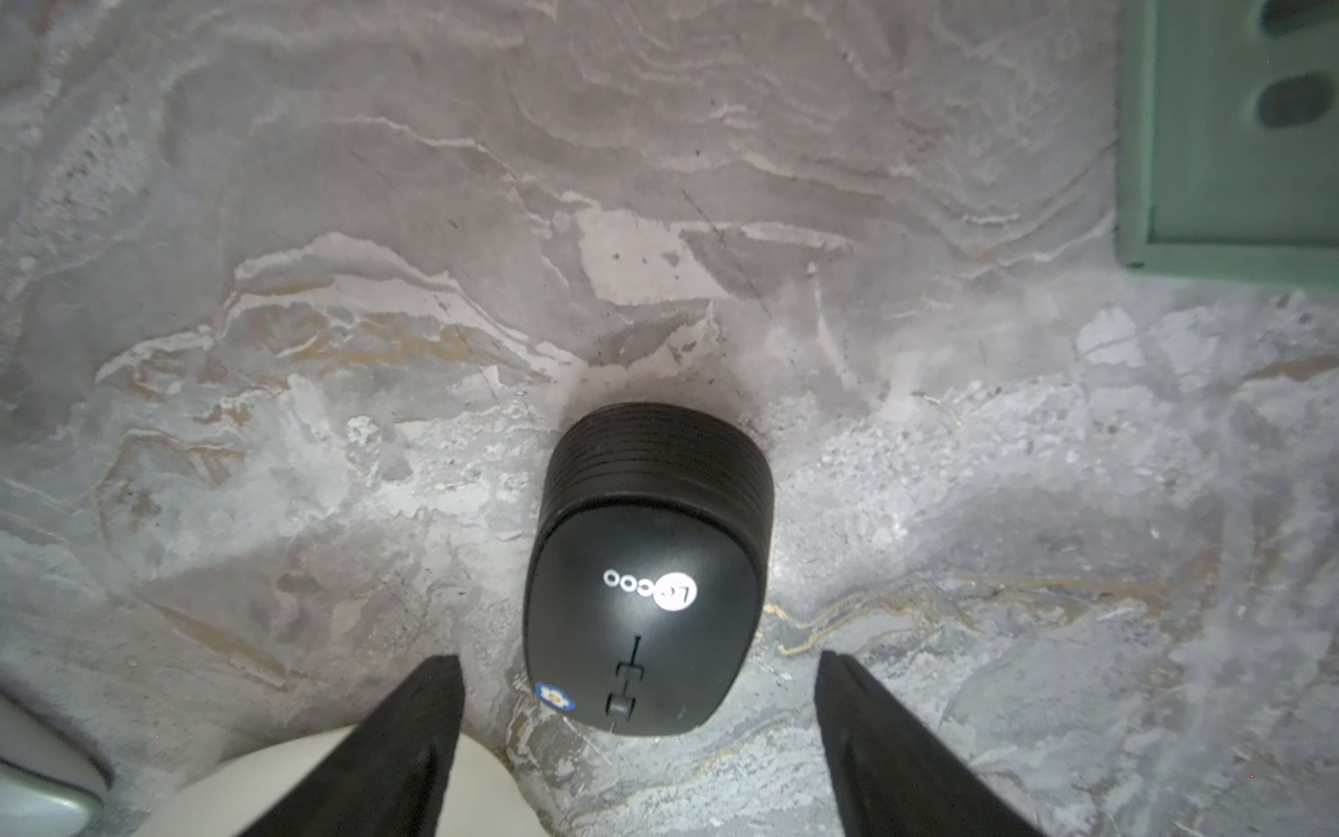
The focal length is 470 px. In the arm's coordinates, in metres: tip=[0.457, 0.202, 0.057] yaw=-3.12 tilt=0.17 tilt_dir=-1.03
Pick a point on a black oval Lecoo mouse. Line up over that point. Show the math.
Black oval Lecoo mouse: pixel (645, 581)
Spot straight below the gripper: (651, 631)
Gap right in the image ≈ -0.002 m
Gap up in the image ≈ 0.014 m
Image right, in the arm's axes = (cos(yaw), sin(yaw)) = (cos(-3.12), sin(-3.12)) = (-1.000, -0.022)
Image up, in the arm's axes = (-sin(yaw), cos(yaw)) = (0.022, -1.000)
Move = gap right × image right + gap up × image up = -0.002 × (-1.000, -0.022) + 0.014 × (0.022, -1.000) = (0.002, -0.014) m
Target = tip + move = (0.457, 0.202) + (0.002, -0.014) = (0.459, 0.188) m
Distance to move = √(0.002² + (-0.014)²) = 0.014 m
Lined up before moving (within 0.02 m)? 0.014 < 0.02, so yes
